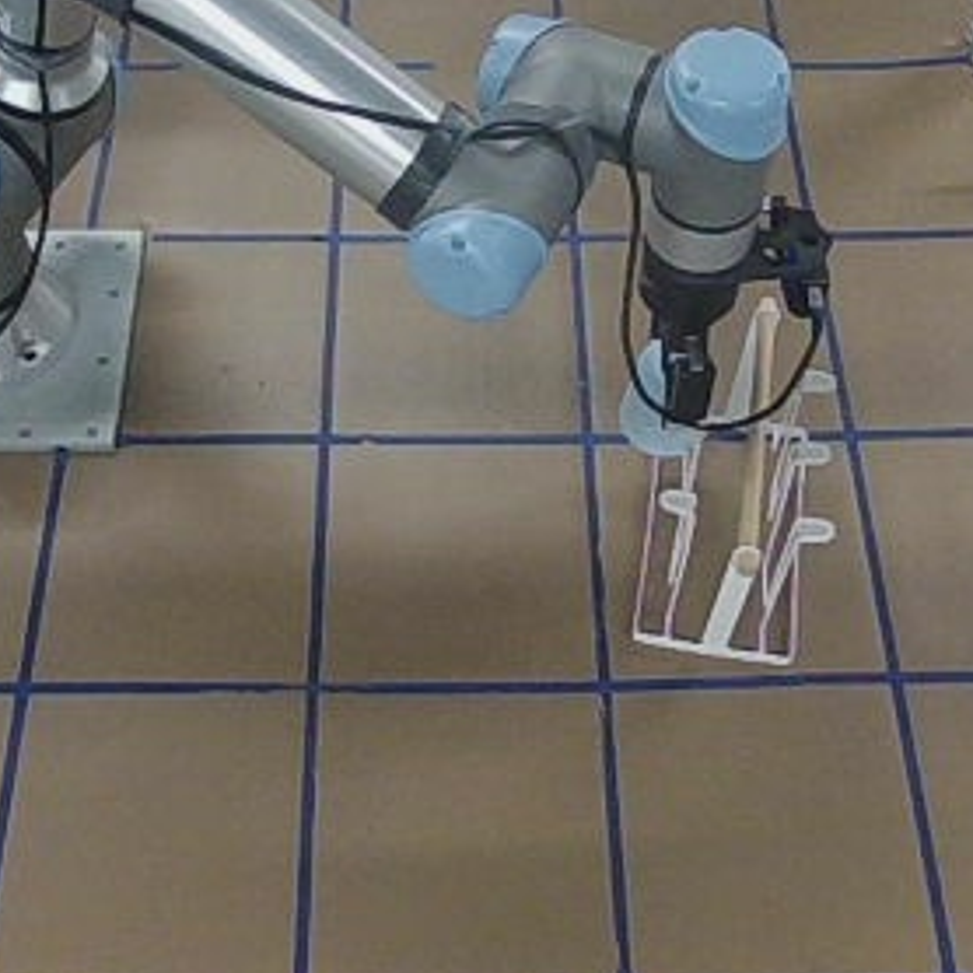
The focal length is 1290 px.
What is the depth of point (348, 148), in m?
0.748
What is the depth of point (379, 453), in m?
1.173
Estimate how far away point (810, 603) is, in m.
1.093
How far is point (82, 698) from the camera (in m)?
1.058
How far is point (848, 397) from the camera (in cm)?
119.8
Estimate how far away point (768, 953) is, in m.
0.954
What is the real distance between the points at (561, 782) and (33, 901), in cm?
41.5
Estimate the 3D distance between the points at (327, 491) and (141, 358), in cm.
23.4
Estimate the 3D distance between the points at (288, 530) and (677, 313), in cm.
39.9
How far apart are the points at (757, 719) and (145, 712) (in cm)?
49.7
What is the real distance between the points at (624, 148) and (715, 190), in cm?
6.4
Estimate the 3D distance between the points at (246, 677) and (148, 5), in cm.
54.5
